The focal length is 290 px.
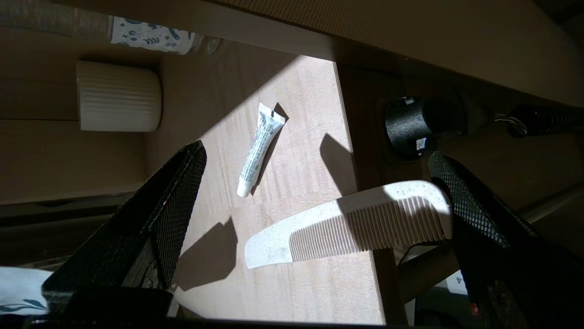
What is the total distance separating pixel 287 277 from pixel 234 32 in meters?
0.149

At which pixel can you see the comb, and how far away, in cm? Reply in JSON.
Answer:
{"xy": [351, 224], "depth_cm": 13.9}

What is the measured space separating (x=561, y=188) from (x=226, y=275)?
486 millimetres

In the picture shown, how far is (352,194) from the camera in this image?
141 millimetres

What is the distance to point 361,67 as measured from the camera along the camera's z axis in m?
0.160

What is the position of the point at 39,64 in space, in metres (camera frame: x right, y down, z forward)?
(-0.325, -0.131, 0.374)

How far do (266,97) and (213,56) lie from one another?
10.2cm

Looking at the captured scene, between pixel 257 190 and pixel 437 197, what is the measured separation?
139 millimetres

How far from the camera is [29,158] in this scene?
0.426 meters

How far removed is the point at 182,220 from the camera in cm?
9.4

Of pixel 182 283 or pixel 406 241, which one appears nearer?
pixel 406 241

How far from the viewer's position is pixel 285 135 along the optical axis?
185mm

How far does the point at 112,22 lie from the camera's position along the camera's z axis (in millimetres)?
200

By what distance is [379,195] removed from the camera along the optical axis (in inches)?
4.95

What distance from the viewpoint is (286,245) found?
0.604 feet

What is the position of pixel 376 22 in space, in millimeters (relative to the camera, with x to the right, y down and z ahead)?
(42, -73, 147)

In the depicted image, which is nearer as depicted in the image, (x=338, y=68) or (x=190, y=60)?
(x=338, y=68)

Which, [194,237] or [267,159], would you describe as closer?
[267,159]
